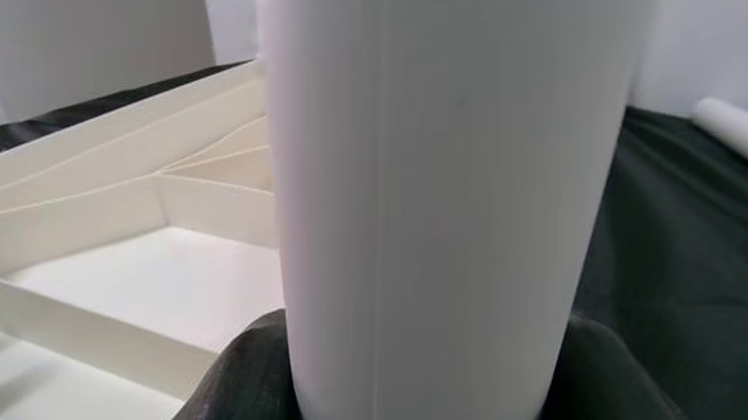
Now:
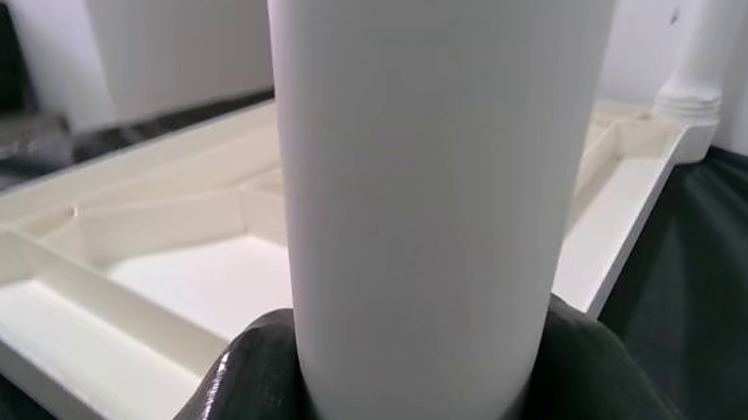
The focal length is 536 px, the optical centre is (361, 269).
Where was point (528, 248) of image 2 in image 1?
moved
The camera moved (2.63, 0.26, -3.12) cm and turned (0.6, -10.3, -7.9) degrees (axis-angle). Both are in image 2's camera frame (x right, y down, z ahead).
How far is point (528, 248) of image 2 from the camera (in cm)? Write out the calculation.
Match in image 1: it moved, so can't triangulate
Depth ≈ 6.1 cm
